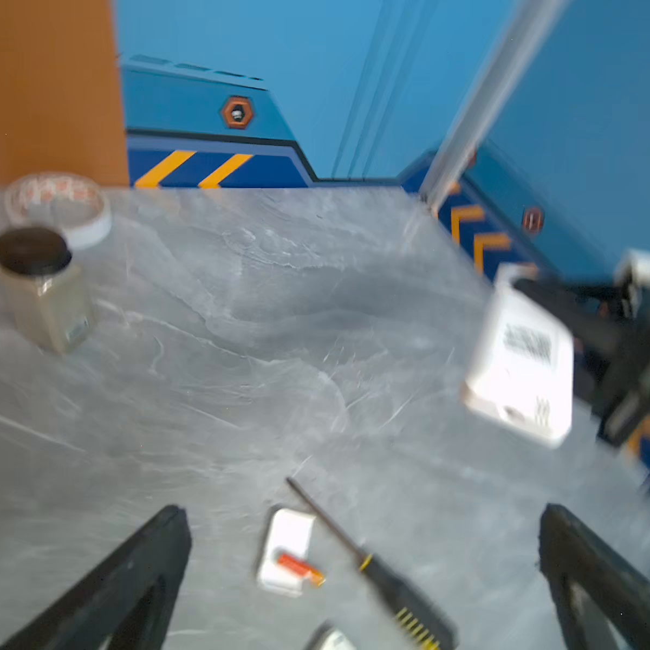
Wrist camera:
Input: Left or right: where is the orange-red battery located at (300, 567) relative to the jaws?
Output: left
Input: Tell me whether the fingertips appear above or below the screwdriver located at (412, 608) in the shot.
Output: above
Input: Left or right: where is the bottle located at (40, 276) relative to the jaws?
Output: left
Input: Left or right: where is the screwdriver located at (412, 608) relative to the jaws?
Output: right
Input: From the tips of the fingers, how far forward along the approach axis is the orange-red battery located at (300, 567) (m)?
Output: 0.125 meters
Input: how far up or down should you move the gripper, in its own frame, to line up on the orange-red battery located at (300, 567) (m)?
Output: 0.224 meters down
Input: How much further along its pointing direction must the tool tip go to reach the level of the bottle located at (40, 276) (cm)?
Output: 20.2 centimeters
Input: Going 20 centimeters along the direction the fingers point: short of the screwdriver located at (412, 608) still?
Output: no
